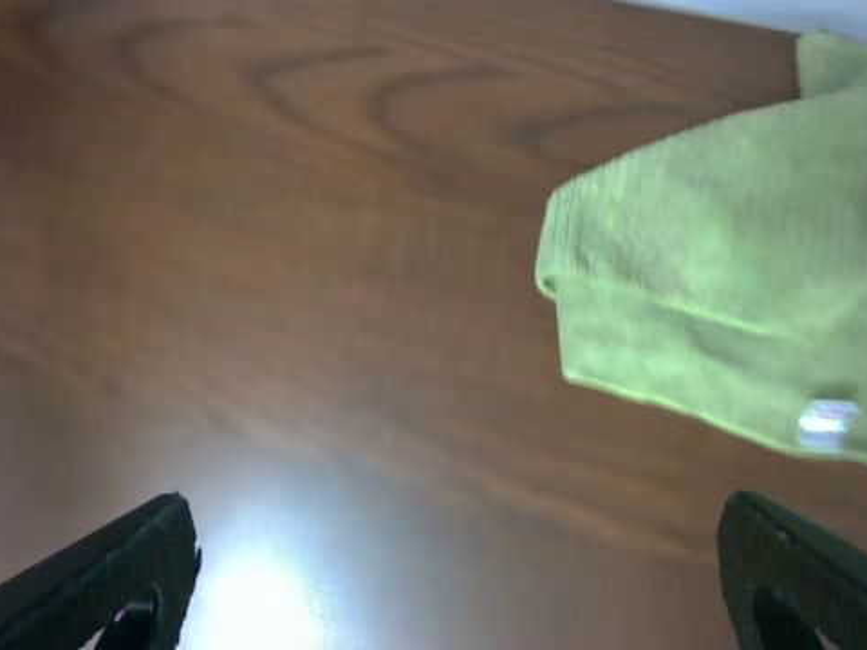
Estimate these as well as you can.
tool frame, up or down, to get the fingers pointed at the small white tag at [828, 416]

down

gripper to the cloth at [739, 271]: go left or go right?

right

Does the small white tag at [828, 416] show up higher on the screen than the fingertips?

yes

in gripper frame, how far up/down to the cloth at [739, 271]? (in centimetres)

4.6 centimetres down

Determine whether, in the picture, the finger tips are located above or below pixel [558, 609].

above

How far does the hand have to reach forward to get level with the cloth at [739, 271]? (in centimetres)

around 25.8 centimetres

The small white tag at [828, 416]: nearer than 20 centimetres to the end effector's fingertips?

no

